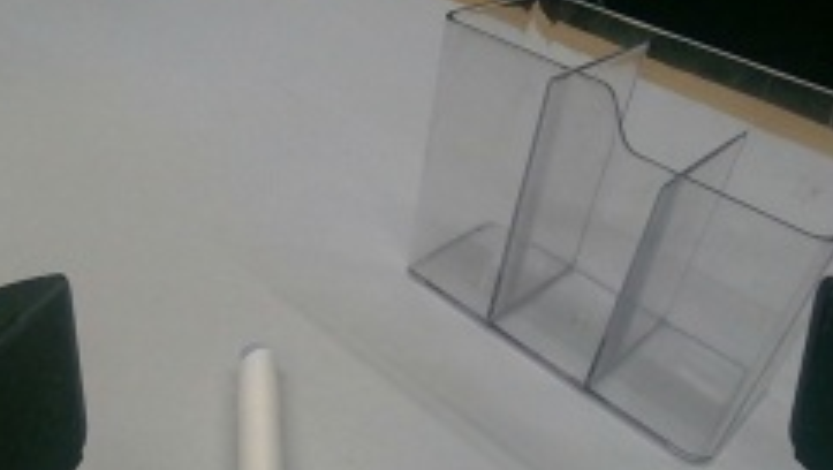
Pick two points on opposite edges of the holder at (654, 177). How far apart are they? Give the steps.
Real size: about 11.3 cm
Edges: (519, 342), (703, 46)
Size in the image = sqrt((703 - 519)^2 + (342 - 46)^2) = 349 px
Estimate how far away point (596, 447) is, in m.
0.231
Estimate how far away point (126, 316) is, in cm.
25.5
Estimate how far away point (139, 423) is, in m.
0.219
